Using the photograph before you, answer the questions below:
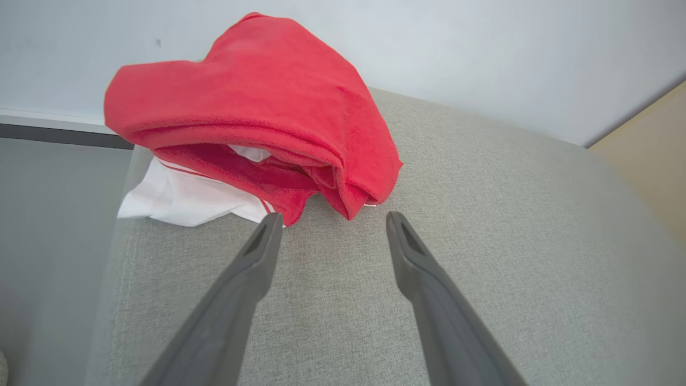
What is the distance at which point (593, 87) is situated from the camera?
540 millimetres

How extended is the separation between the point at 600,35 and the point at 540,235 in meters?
0.484

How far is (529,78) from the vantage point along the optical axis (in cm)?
50.7

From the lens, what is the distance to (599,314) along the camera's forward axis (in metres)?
0.228

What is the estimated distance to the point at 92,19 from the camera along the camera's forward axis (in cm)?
34.0

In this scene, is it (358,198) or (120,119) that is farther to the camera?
(358,198)

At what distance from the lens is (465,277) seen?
0.643 ft

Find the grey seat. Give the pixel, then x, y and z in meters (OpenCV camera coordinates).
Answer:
(482,240), at (0.119, 0.022, 0.221)

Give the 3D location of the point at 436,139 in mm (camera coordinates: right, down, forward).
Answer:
(103, -84, 287)

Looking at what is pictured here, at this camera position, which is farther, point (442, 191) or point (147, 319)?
point (442, 191)

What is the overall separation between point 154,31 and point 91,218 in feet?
1.083

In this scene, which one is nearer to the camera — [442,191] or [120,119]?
[120,119]

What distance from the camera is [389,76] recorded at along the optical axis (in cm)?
48.0

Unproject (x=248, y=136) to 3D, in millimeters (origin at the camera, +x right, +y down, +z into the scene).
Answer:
(-46, -38, 126)

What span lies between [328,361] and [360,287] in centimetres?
4.7

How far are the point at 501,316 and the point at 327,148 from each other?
0.576 feet

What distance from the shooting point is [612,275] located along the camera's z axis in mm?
268

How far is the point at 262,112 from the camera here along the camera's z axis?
129mm
